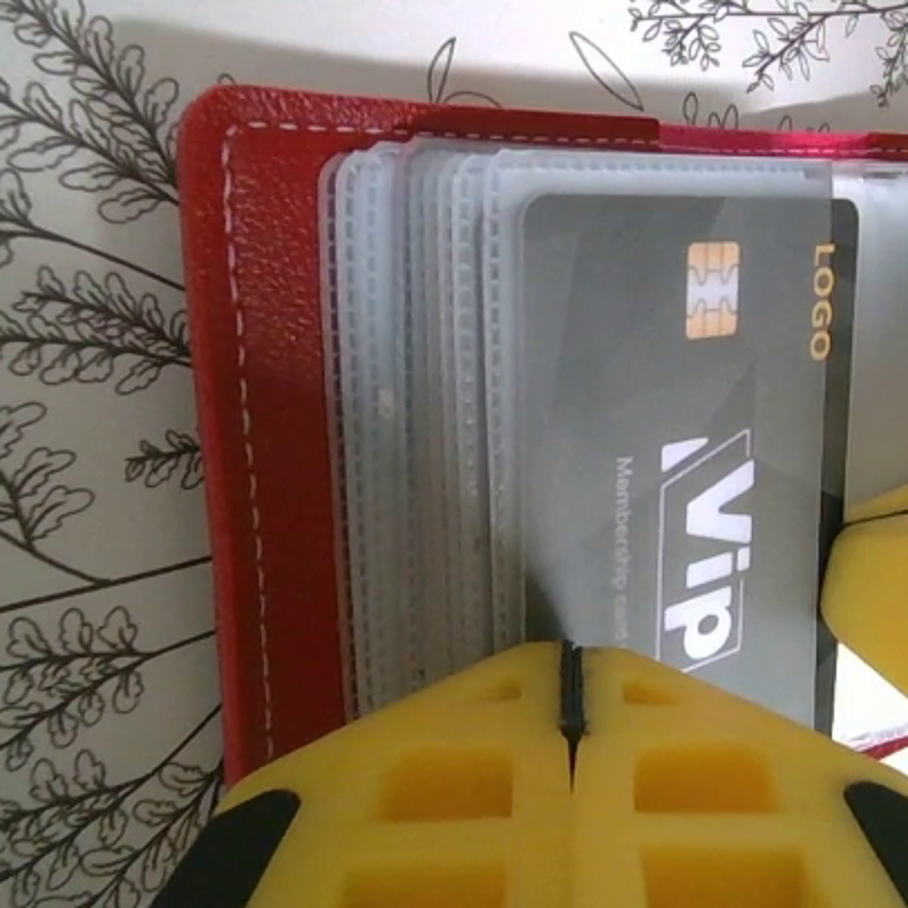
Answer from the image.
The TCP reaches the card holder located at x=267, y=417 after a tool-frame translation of 29 mm to the left, 32 mm up and 2 mm forward.
